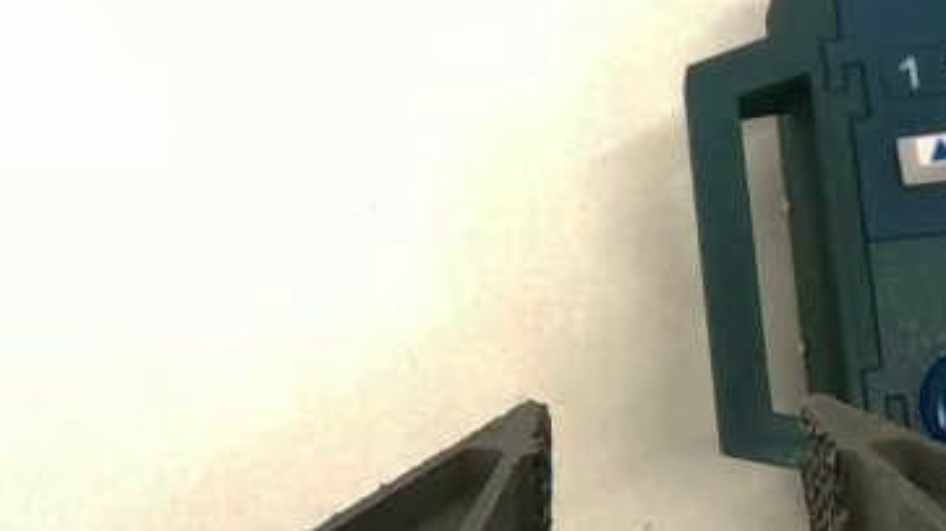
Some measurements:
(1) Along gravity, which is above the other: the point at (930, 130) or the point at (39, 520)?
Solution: point at (930, 130)
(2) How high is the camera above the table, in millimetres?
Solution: 412
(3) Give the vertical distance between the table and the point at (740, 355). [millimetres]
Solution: 87
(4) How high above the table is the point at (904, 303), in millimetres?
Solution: 86
